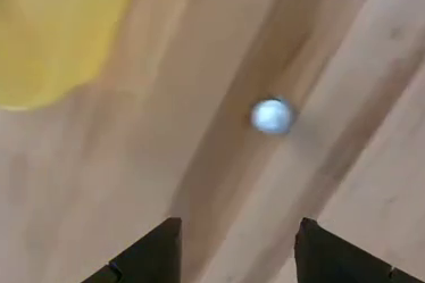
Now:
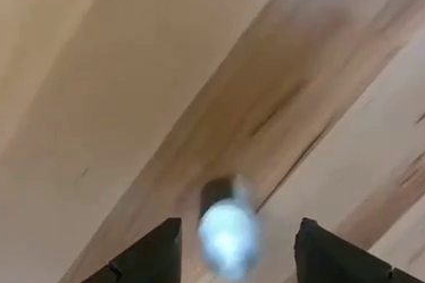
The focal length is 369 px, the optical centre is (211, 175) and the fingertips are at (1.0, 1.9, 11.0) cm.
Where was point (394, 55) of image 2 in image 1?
[365, 1]
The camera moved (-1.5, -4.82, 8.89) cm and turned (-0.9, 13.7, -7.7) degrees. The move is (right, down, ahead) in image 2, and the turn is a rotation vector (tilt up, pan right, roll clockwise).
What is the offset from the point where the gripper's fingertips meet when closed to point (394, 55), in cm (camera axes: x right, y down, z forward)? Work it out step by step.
Match in image 1: (365, 1)
Lens distortion: small
Corrected for the turn = (365, 1) rotated by (0.9, -13.7, 7.7) degrees = (290, 22)
Shift in x = 290 - 394 = -104 px
Pixels from centre = 290 - 211 = 79 px
Depth = (focal length * move right - pixels from centre * move ahead) / shift = (369 * (-1.5) - 79 * 8.89) / (-104) = (-553.5 - 702.31) / (-104) = -1255.81 / (-104) = 12.1 cm
Right of the camera = (x - centre x) * depth / focal length = (394 - 211) * 12.1 / 369 = 6.0 cm
Down from the camera = (y - centre y) * depth / focal length = (55 - 175) * 12.1 / 369 = -3.9 cm
From the fingertips = (right, down, depth) - fingertips = (6.0, -3.9, 12.1) - (1.0, 1.9, 11.0) = (5.0, -5.8, 1.1) cm
If I closed now, would that point be between the fingertips? no
